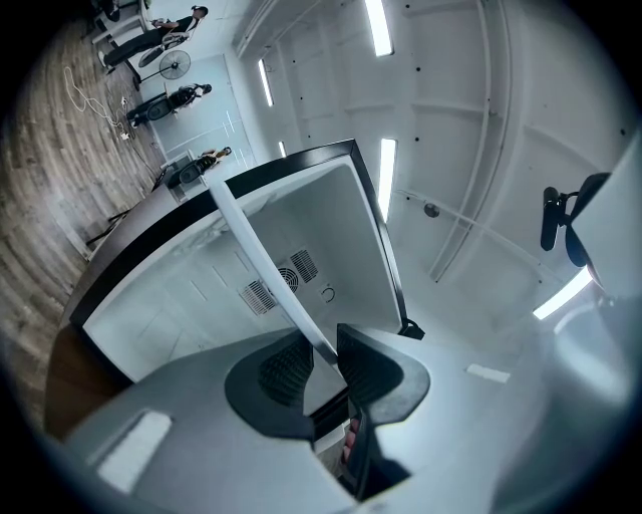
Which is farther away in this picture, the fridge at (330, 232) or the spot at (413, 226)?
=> the spot at (413, 226)
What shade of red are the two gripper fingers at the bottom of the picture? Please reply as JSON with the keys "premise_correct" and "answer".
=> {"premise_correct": false, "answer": "The gripper fingers are not red; they are black."}
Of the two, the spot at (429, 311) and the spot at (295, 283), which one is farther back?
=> the spot at (429, 311)
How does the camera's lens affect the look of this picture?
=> The picture has a strong fisheye distortion, with the scene curving and the corners fading to black.
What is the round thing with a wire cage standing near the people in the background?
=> It is an electric fan.
